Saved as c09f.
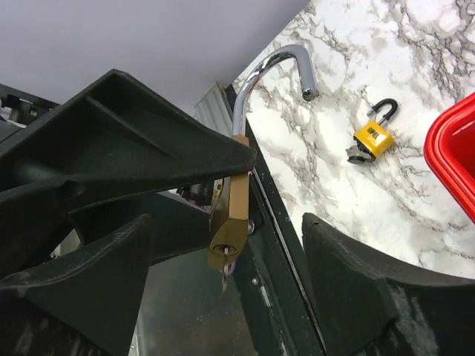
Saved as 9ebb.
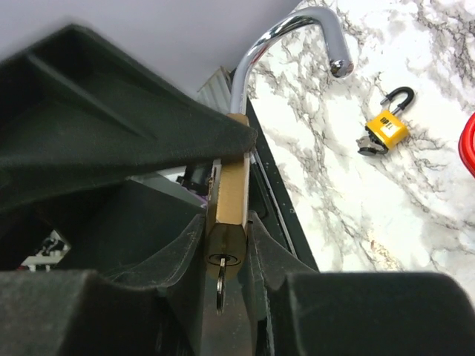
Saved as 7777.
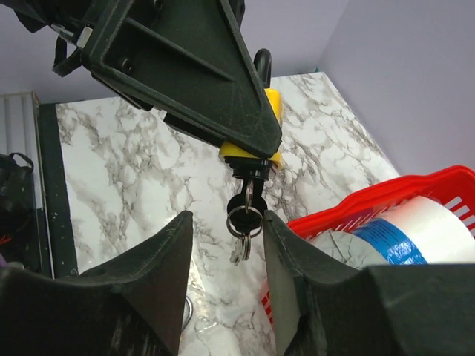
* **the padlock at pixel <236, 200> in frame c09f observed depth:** 5.1 inches.
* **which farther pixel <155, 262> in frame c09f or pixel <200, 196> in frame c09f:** Pixel <200, 196> in frame c09f.
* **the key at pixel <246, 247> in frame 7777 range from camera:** 6.0 inches.
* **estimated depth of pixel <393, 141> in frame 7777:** 27.8 inches.
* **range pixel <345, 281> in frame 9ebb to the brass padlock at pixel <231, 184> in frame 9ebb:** 3.1 inches.
